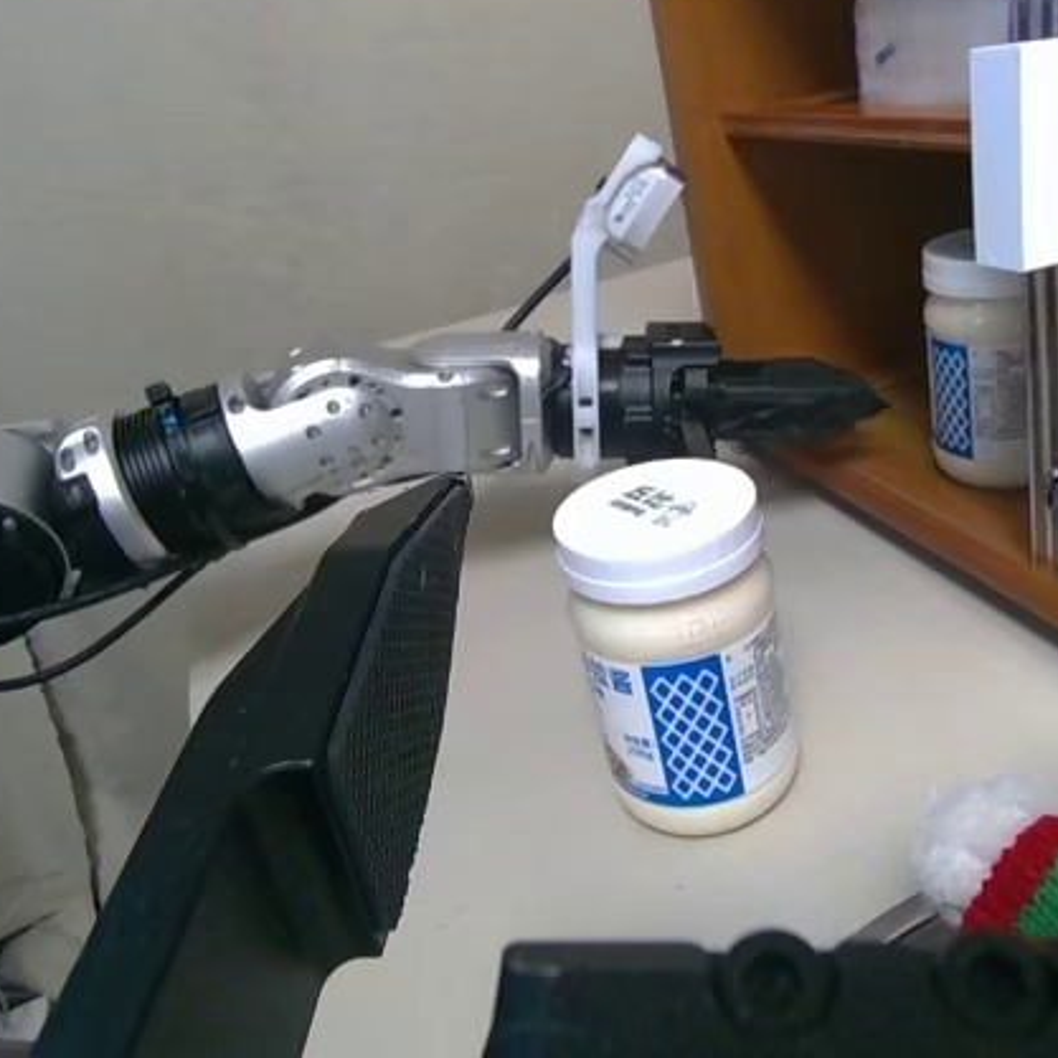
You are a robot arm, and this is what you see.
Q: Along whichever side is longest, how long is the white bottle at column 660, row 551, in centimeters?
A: Around 10.5 centimetres
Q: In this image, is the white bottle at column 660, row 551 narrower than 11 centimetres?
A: Yes
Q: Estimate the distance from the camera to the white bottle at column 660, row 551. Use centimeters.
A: Around 25.6 centimetres
